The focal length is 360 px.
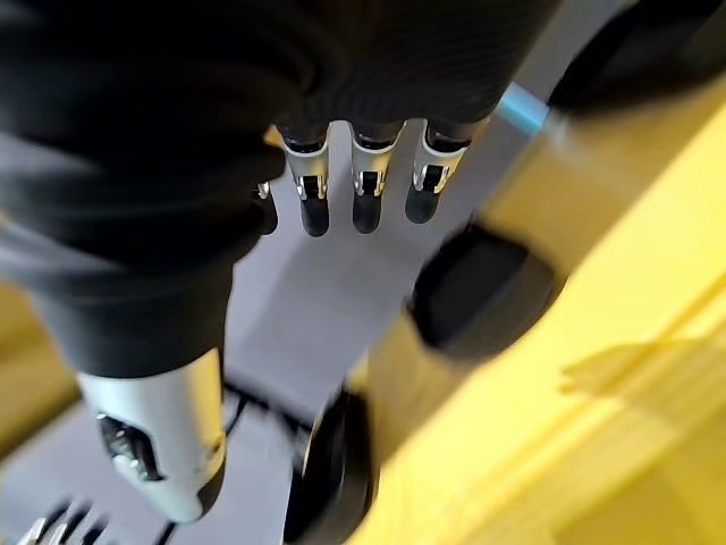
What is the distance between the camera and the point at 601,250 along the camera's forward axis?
26.6 centimetres

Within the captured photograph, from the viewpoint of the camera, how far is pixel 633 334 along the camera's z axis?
200mm

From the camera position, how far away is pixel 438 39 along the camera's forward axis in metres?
0.07

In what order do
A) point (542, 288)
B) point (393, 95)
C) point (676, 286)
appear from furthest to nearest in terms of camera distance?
point (542, 288) → point (676, 286) → point (393, 95)

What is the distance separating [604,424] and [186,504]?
8.36 inches

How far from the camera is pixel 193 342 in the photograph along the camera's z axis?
0.212 feet

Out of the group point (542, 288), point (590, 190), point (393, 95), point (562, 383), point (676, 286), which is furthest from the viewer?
point (590, 190)

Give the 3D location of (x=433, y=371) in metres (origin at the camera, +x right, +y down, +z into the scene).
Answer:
(0.097, 0.090, 0.394)

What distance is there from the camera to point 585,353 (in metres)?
0.22

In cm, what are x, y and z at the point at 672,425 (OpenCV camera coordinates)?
(17.0, 7.1, 18.6)

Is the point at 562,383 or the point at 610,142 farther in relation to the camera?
the point at 610,142

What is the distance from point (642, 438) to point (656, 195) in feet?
0.54

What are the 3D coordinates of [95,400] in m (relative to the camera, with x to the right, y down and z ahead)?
(-0.046, 0.020, 0.066)

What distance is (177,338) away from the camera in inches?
2.44

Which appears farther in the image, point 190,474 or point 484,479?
point 484,479

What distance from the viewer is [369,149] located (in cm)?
15.9

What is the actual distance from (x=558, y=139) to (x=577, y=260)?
0.26 m

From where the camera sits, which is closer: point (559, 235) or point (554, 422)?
point (554, 422)

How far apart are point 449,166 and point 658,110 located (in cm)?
28.4

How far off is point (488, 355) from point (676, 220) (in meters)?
0.16

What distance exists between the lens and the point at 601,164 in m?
0.34

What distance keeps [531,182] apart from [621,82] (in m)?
0.13

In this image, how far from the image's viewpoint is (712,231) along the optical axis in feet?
0.63
